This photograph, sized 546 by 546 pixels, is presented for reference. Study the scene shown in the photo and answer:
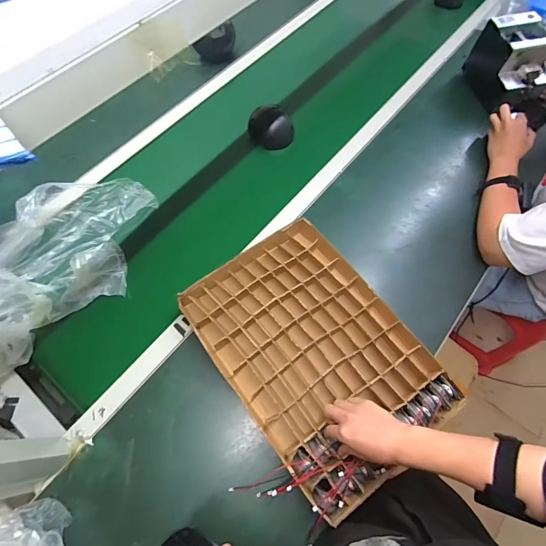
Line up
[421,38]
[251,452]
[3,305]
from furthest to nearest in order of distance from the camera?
[421,38], [3,305], [251,452]

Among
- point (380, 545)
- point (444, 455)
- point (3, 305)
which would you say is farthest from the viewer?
point (3, 305)

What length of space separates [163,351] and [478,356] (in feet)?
3.853

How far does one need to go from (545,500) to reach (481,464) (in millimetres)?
62

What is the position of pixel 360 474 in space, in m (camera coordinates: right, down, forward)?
(0.138, 0.318, 0.528)

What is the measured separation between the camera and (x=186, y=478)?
1.853ft

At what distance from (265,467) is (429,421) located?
286mm

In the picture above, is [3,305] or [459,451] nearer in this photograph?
[459,451]

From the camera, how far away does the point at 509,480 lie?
1.178 ft

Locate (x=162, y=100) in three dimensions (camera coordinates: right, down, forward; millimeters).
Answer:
(-342, -534, 1038)

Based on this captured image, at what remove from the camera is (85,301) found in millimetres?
692

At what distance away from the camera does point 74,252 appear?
2.464ft

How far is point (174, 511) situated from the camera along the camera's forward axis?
0.543 meters

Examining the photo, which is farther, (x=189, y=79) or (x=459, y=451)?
(x=189, y=79)

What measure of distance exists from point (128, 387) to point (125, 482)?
15.3cm

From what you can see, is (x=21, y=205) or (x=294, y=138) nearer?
(x=21, y=205)

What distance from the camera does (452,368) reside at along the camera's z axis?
0.937 meters

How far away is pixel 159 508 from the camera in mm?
545

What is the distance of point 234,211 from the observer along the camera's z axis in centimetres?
91.2

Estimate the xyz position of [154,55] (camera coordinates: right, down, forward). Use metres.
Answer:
(-0.107, -0.196, 0.301)

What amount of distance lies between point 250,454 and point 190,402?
0.138 metres

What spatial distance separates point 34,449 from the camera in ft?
1.673

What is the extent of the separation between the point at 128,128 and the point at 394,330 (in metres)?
0.943
